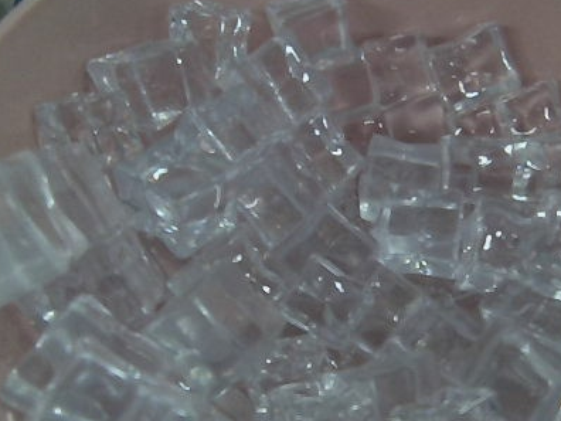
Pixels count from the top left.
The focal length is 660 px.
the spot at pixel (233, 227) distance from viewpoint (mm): 190
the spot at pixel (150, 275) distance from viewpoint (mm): 177
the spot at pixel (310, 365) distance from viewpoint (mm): 176
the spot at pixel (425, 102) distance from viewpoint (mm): 219
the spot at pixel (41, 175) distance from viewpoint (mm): 153
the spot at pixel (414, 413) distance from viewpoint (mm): 157
